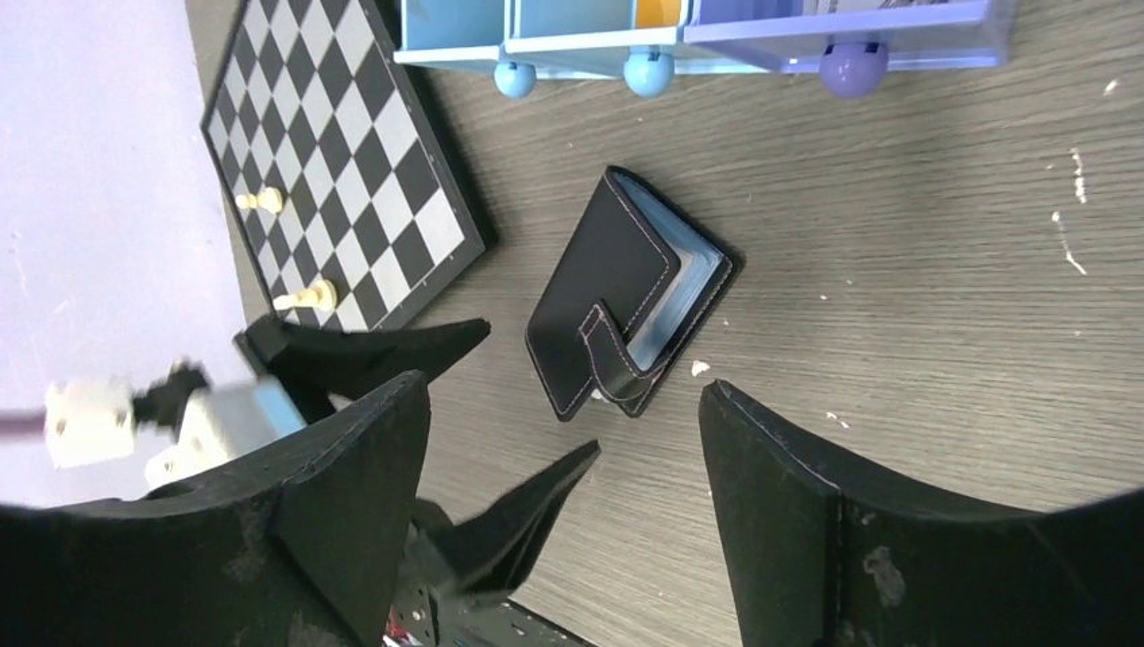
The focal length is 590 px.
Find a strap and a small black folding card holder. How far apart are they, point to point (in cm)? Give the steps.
Strap: at (625, 383), depth ≈ 24.6 cm
Small black folding card holder: at (617, 268), depth ≈ 25.4 cm
Difference across the image ≈ 4.9 cm
Depth difference = 25.4 - 24.6 = 0.8 cm
Straight-line distance = √(difference across the image² + depth difference²) = √(4.9² + 0.8²) = 5.0 cm
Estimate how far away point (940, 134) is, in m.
0.20
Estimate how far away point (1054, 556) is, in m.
0.04
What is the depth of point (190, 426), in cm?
15.7
